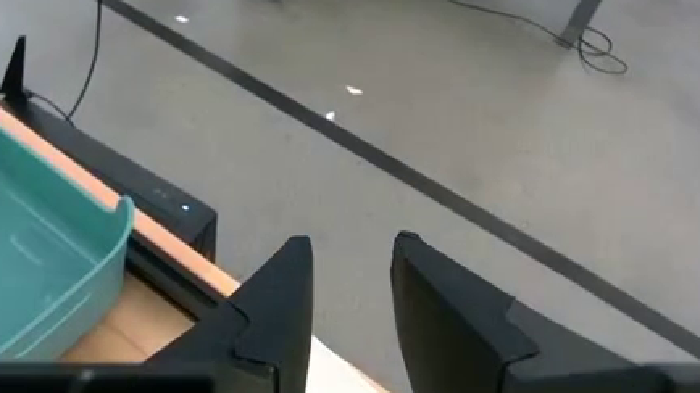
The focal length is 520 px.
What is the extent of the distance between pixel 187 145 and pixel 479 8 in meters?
1.593

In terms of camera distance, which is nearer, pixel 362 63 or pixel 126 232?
pixel 126 232

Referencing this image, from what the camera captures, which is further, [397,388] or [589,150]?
[589,150]

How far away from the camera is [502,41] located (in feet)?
7.588

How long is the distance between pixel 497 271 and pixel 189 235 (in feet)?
3.239

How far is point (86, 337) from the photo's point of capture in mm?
318

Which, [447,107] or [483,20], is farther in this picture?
[483,20]

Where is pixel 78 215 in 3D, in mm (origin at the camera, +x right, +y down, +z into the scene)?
(-182, 13, 338)

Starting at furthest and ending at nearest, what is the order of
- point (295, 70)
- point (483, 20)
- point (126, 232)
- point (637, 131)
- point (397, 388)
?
point (483, 20)
point (637, 131)
point (295, 70)
point (397, 388)
point (126, 232)

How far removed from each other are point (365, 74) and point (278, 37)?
36.4 centimetres

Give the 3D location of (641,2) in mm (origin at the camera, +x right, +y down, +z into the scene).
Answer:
(1570, -1054, 2879)

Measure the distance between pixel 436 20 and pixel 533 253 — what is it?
119.0cm

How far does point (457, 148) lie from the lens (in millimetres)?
1797

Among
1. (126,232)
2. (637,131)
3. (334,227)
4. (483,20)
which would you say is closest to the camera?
(126,232)

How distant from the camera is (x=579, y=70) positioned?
2.301 m

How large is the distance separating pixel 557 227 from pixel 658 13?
1869 mm

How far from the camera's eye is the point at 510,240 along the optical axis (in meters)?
1.591

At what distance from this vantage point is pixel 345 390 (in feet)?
0.863

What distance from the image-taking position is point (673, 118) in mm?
2225

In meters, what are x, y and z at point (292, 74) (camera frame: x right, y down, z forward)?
(-0.206, -0.435, 1.833)

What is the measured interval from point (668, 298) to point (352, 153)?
3.307 ft

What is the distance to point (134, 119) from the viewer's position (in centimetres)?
153.7

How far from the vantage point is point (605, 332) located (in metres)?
1.468
